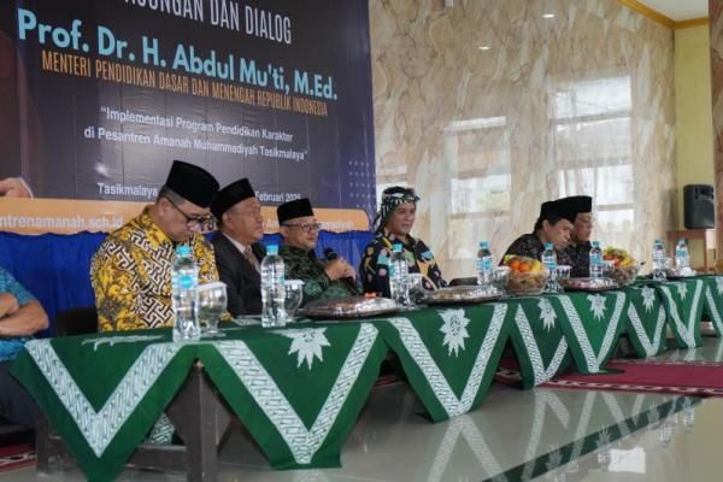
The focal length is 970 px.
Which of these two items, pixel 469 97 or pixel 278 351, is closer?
pixel 278 351

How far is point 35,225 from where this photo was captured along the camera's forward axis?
14.9 ft

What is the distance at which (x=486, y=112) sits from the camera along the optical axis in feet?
29.6

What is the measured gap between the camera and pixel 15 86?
4.50 meters

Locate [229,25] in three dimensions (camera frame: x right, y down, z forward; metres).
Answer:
(-0.78, -1.28, 5.75)

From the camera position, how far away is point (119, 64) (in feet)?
16.5

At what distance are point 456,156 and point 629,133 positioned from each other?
4.33 metres

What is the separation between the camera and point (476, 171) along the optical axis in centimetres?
885

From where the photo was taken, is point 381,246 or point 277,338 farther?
point 381,246

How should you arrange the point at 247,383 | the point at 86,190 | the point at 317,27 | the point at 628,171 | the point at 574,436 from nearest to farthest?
1. the point at 247,383
2. the point at 574,436
3. the point at 86,190
4. the point at 317,27
5. the point at 628,171

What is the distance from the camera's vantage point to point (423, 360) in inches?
135

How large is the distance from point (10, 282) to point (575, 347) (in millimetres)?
2536

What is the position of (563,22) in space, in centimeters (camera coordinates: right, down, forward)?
(218, -236, 1048)

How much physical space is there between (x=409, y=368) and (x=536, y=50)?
7.19m

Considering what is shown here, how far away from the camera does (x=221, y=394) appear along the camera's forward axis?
2.67 m

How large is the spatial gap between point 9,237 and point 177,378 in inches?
85.1

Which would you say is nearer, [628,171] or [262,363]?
[262,363]

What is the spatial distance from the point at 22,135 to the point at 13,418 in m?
1.55

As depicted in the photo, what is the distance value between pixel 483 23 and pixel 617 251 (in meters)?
4.09

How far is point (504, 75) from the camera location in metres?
9.31

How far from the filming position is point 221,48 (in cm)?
568

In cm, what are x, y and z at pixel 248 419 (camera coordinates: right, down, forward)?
(-31, 49, 266)

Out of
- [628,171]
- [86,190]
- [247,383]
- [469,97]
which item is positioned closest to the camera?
[247,383]
